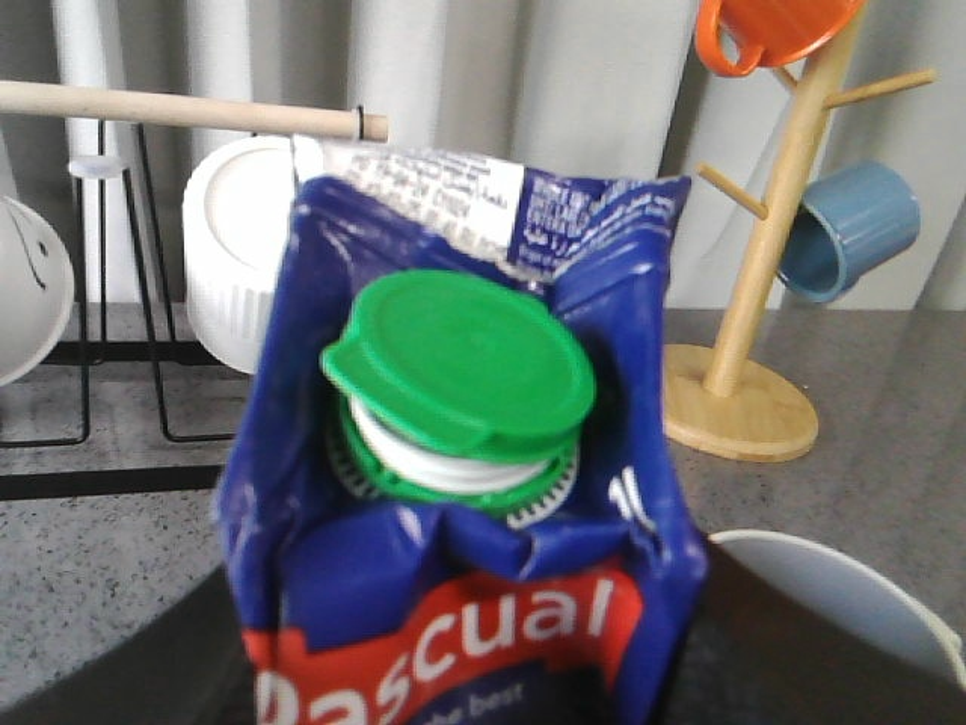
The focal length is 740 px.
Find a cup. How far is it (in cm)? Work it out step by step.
Position in the image: (773, 33)
Opposite edges: (696, 38), (829, 38)
Size in pixels = 829 - 696 = 133 px
Real size ~ 6.4 cm
Distance from the camera = focal length * real size / size in pixels = 740 * 6.4 / 133 = 35.6 cm
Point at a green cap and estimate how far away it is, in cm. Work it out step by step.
Position in the image: (455, 358)
Opposite edges: (351, 314), (582, 419)
Size in pixels = sqrt((582 - 351)**2 + (419 - 314)**2) = 254 px
Real size ~ 2.7 cm
Distance from the camera = focal length * real size / size in pixels = 740 * 2.7 / 254 = 7.9 cm
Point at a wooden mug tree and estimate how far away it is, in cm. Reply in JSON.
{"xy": [729, 407], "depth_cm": 49.1}
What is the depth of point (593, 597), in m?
0.081
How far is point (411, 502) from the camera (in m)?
0.076
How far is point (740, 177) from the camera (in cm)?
59.7
